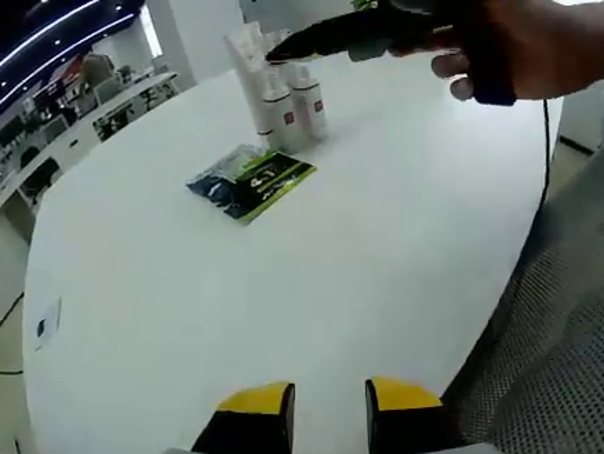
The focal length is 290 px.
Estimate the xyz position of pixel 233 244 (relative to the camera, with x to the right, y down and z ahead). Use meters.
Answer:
(-0.067, 0.017, 0.281)

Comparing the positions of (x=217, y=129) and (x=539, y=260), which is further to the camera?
(x=217, y=129)

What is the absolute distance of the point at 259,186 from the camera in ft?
1.109

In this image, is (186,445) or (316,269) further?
(316,269)

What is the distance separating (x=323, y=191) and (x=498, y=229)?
7.16 inches

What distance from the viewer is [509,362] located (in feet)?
0.457

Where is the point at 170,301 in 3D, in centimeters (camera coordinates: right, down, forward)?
(-12.3, 6.6, 24.5)

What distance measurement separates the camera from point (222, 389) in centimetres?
17.6

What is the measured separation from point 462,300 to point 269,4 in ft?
11.897

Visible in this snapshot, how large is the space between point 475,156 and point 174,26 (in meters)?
2.838

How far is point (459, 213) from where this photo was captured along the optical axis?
0.807ft

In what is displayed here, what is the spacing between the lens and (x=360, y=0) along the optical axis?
0.865m

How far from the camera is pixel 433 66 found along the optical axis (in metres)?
0.167

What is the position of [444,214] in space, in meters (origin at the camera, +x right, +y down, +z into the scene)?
(0.132, -0.013, 0.249)

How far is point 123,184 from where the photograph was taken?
0.477m

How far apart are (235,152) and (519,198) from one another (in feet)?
1.250

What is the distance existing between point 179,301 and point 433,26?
30.1 centimetres

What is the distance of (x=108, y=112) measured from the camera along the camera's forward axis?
1.875 metres

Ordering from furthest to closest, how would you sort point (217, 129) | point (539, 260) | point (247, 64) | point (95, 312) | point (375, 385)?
point (217, 129), point (247, 64), point (95, 312), point (539, 260), point (375, 385)

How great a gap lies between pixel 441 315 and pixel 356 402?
0.278 feet

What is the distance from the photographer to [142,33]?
13.659ft

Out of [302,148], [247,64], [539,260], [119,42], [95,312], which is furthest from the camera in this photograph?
[119,42]

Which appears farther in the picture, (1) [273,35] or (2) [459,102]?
(2) [459,102]
